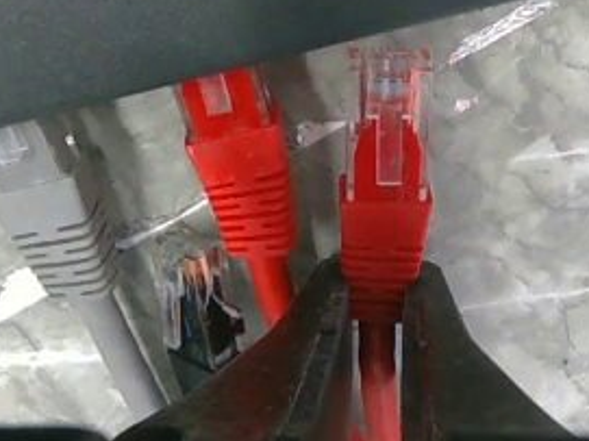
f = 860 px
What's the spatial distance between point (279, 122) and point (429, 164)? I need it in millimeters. Roughly 31 mm in a straight line.
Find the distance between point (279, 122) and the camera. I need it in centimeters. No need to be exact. It's about 12 cm away.
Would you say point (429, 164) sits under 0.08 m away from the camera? no
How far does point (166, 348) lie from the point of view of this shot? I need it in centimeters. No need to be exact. I'd say 15 cm.
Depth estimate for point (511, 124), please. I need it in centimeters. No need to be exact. About 14 cm from the camera.
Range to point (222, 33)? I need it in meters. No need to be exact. Roughly 0.10 m from the viewpoint.
